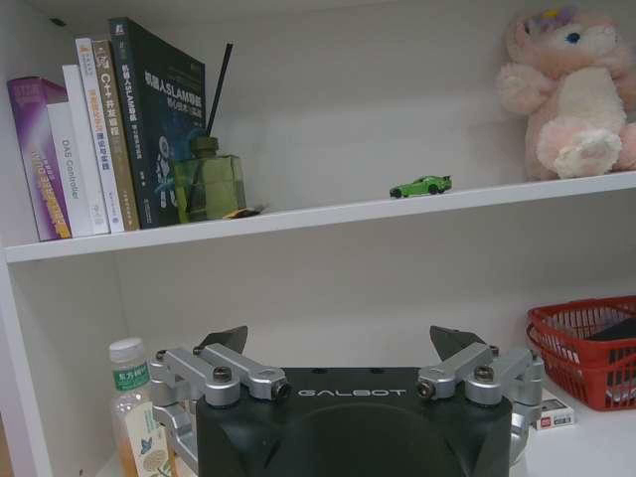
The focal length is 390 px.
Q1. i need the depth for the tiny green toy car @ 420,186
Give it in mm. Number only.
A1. 509

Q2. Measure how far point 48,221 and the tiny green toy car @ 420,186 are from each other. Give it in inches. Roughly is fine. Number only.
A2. 19

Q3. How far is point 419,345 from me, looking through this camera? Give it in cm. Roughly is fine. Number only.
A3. 72

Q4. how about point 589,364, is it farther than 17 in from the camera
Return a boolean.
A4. true

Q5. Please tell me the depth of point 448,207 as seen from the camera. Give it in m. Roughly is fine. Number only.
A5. 0.45

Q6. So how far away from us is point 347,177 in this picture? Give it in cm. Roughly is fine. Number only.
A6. 68

